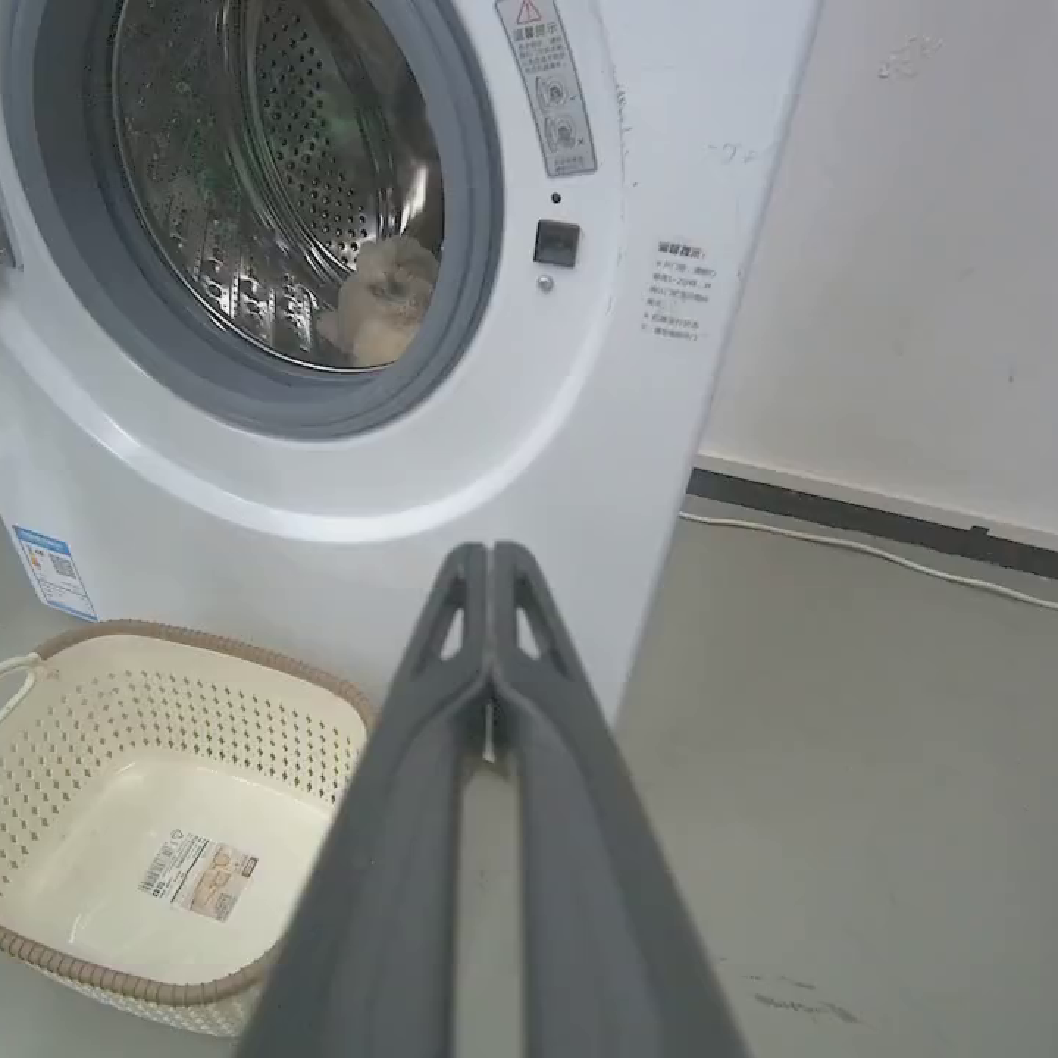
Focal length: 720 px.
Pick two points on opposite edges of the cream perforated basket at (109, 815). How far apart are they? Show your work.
Physical size ≈ 25.2 cm
Endpoints: (44, 972), (187, 630)
Size in the image = √((187 - 44)² + (972 - 630)²) = 371 px
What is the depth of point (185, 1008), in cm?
39.4
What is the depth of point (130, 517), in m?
0.62
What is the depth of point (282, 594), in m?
0.61
